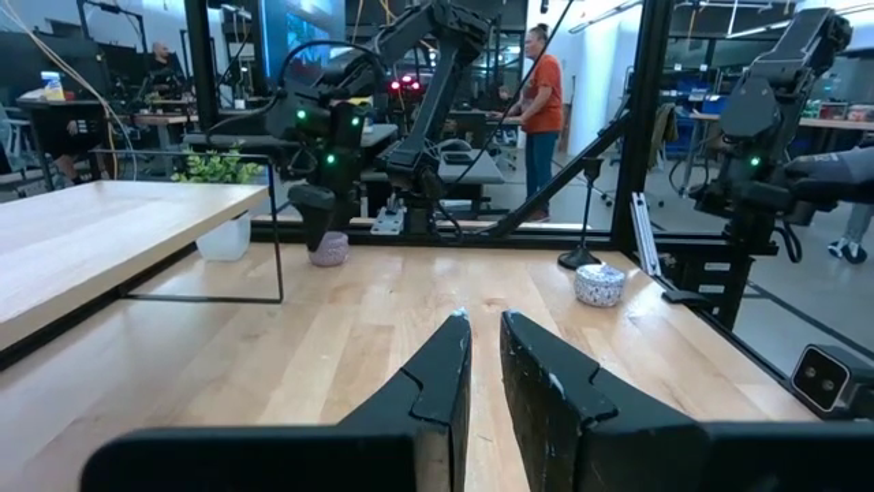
**Question:** The lavender patterned puck located at [598, 282] — how wide is it in reality, in centimeters?
**Answer:** ~5.8 centimetres

